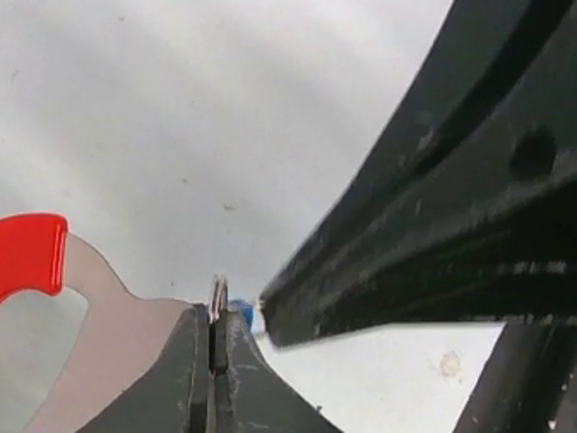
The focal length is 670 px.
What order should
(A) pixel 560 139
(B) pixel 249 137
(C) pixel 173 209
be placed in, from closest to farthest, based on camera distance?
(A) pixel 560 139, (C) pixel 173 209, (B) pixel 249 137

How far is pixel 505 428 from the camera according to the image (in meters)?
0.315

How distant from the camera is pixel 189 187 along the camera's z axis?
26.2 centimetres

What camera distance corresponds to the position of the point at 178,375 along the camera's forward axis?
0.326ft

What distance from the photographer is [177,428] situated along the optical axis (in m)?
0.079

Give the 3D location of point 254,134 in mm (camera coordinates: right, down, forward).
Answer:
(-15, -35, 285)

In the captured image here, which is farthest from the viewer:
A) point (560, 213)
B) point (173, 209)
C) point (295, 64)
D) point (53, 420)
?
point (295, 64)

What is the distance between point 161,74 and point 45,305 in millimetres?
106

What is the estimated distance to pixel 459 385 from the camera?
0.300 m

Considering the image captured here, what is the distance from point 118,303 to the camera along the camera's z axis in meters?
0.162

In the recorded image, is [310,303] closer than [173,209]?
Yes

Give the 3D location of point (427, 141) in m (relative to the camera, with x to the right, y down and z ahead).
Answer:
(0.026, -0.014, 0.132)

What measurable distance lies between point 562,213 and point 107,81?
181 millimetres

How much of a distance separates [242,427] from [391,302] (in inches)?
3.17

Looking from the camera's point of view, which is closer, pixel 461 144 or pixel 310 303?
pixel 461 144

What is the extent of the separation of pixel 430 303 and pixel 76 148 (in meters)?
0.147

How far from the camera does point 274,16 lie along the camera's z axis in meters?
0.310

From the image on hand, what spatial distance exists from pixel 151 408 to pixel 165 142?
18.6 centimetres

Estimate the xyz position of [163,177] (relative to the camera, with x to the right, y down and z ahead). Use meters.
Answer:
(-0.049, -0.015, 0.258)

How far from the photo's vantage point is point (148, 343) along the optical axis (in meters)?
0.159

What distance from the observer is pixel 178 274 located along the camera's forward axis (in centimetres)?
24.9

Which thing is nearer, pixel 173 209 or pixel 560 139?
pixel 560 139

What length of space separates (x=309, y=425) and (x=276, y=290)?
0.077 meters
